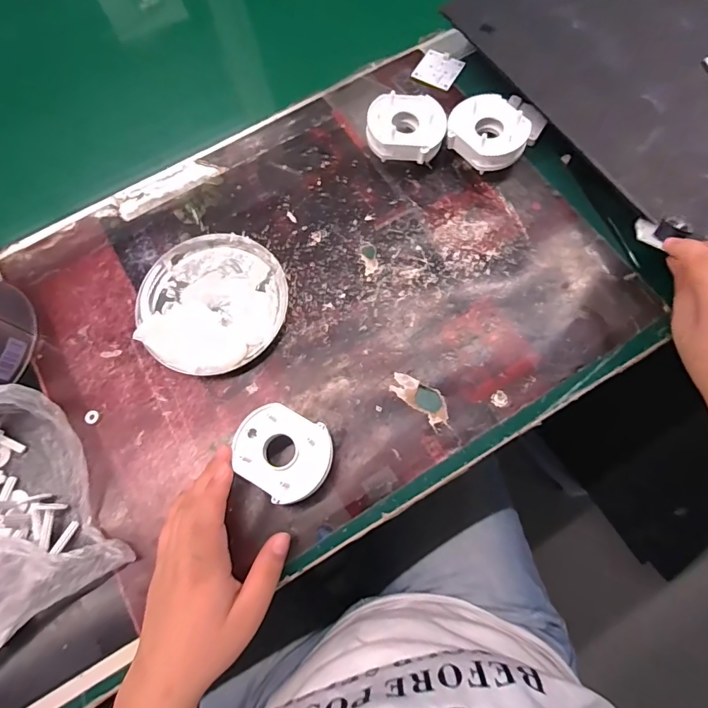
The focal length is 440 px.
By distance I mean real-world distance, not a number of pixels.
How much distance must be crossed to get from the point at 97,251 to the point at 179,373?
0.495ft

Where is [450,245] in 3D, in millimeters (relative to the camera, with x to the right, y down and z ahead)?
(87, -98, 394)

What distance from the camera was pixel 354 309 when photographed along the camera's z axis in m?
0.38

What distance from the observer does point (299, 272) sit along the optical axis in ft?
1.29

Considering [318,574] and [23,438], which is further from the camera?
[318,574]

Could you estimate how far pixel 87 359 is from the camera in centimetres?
37.7

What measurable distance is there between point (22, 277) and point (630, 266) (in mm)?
548

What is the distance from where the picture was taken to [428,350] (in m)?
0.36

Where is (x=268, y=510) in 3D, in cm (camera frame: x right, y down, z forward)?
(-6.6, 12.1, 33.9)

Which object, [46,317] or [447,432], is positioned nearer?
[447,432]

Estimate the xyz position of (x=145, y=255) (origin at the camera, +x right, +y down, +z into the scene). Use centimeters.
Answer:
(-19.5, -9.2, 41.0)

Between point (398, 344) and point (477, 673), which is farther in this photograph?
point (398, 344)

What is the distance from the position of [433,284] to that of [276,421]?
0.581 ft

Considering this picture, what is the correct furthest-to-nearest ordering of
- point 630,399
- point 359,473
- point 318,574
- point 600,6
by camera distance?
1. point 318,574
2. point 630,399
3. point 600,6
4. point 359,473

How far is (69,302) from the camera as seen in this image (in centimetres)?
39.3

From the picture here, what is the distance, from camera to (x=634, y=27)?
0.41 metres

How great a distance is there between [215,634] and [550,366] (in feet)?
1.00

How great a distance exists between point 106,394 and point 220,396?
3.85 inches

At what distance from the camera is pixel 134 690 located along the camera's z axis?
26.8 centimetres

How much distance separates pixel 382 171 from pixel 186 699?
43.8 centimetres

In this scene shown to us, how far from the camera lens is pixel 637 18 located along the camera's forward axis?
0.42m

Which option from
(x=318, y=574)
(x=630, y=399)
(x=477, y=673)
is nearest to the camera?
(x=477, y=673)

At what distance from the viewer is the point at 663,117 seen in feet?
1.25
